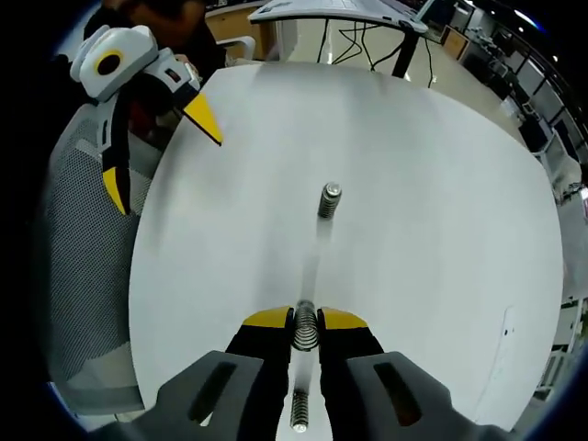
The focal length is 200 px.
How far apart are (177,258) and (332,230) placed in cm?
17.5

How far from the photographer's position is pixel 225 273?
18.3cm

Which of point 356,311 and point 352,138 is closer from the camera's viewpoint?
point 356,311

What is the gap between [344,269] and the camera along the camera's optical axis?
18.4 cm

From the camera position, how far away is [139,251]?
18.9cm

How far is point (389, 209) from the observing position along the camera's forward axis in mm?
201

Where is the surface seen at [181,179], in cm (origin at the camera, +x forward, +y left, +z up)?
(21.6, 15.7, 5.9)

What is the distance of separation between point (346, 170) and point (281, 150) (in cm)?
8.2

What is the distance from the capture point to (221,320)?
6.68 inches

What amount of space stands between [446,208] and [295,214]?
19.6 centimetres

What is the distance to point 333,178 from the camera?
0.21 meters

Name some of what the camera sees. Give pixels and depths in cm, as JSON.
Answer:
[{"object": "spring", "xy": [306, 329], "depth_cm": 9.4}]

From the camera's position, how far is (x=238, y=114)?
0.804 ft

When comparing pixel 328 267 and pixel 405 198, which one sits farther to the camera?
pixel 405 198

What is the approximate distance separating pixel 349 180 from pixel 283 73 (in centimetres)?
25.0

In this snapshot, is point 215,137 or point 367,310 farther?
point 367,310

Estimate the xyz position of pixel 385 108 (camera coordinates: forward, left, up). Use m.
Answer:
(0.249, -0.133, 0.184)

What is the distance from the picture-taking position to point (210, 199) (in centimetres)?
20.6
